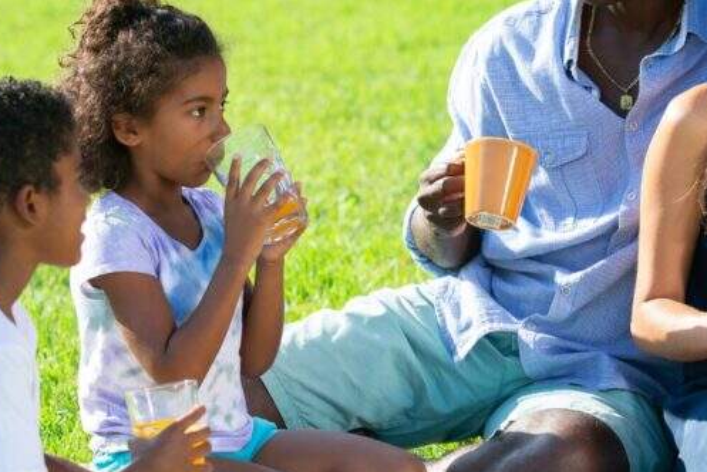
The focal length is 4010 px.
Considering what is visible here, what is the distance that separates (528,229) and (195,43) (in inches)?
69.3

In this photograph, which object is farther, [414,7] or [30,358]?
[414,7]

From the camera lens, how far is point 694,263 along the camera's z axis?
10.3 metres

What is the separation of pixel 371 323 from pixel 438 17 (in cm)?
1507

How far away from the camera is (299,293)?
47.5ft

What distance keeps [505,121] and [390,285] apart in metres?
3.46

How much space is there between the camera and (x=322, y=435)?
10.2 metres

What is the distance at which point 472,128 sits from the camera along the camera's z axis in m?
11.4

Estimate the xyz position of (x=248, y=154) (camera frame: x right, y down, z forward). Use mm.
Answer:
(-248, -193, 9479)

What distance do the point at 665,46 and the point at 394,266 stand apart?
435 cm

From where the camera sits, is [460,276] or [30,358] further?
[460,276]

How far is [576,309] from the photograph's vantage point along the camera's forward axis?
10.9m

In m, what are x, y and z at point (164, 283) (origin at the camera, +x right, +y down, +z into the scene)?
(-0.45, 0.11, 9.62)

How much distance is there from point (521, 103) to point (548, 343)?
27.8 inches

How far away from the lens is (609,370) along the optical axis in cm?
1079

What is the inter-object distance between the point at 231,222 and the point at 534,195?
1.91 m

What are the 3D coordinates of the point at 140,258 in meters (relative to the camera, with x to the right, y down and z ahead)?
(-0.50, 0.05, 9.44)

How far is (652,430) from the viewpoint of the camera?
417 inches

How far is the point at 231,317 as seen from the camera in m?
9.29

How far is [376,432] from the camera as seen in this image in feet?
37.2

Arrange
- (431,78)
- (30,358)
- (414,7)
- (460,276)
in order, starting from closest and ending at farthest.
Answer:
1. (30,358)
2. (460,276)
3. (431,78)
4. (414,7)

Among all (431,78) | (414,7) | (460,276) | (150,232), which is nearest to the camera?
(150,232)

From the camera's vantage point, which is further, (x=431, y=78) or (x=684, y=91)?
(x=431, y=78)
